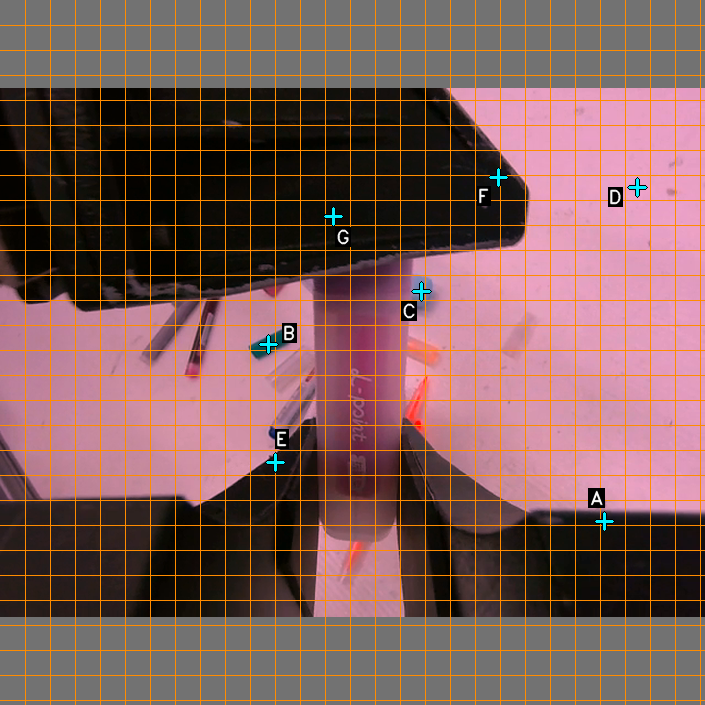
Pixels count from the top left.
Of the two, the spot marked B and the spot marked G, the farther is the spot marked B.
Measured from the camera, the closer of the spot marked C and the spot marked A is the spot marked A.
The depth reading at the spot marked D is 13 inches.
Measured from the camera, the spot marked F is 3 inches away.
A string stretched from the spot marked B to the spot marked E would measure 10 inches.
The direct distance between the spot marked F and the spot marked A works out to 3 inches.
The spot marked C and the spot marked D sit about 7 inches from each other.
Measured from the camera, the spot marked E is 4 inches away.
